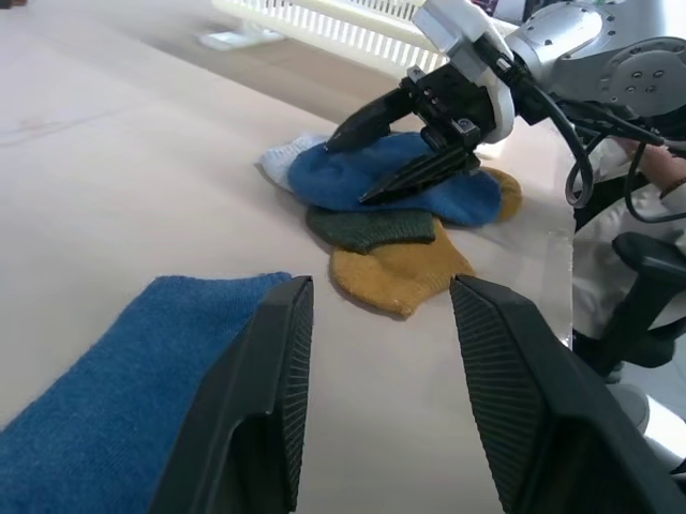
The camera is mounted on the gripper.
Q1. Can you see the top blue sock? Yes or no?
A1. Yes.

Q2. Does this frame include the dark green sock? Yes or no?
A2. Yes.

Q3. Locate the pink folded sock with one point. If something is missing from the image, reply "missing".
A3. missing

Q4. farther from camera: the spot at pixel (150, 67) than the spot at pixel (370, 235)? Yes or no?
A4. Yes.

